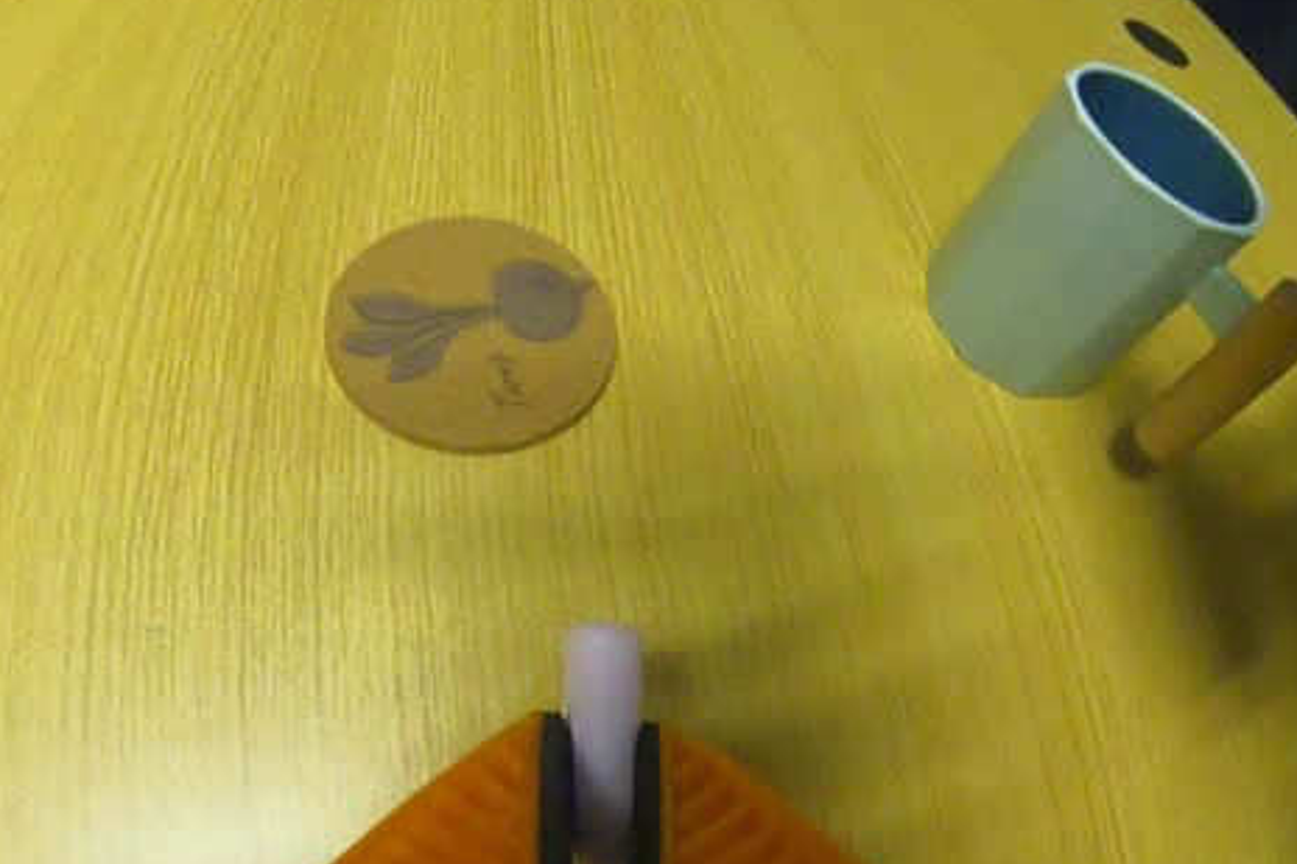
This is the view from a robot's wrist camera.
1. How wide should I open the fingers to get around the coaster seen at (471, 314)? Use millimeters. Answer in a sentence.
The estimated width of the coaster seen at (471, 314) is 83 mm.
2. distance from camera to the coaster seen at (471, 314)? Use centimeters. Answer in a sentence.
Along the camera's viewing axis, the coaster seen at (471, 314) is 26 cm out.
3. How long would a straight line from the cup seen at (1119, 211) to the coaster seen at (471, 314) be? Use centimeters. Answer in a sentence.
The straight-line distance between the cup seen at (1119, 211) and the coaster seen at (471, 314) is 19 cm.
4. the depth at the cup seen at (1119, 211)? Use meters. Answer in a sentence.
Along the camera's viewing axis, the cup seen at (1119, 211) is 0.21 m out.
